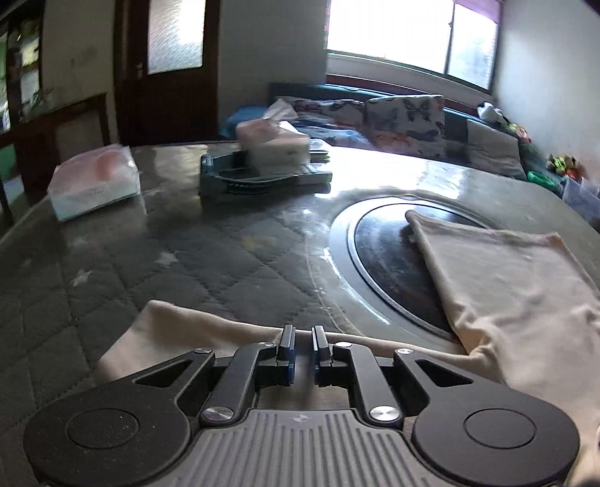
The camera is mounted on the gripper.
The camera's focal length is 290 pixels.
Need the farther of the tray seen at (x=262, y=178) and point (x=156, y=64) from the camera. Point (x=156, y=64).
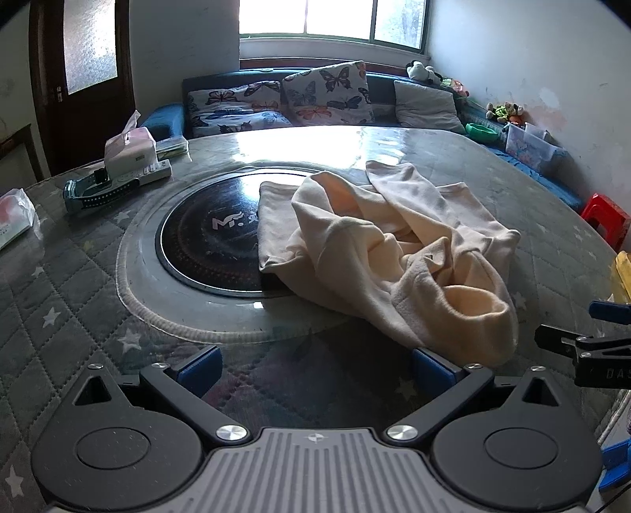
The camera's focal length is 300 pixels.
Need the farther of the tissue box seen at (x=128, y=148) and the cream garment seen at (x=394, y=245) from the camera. The tissue box.
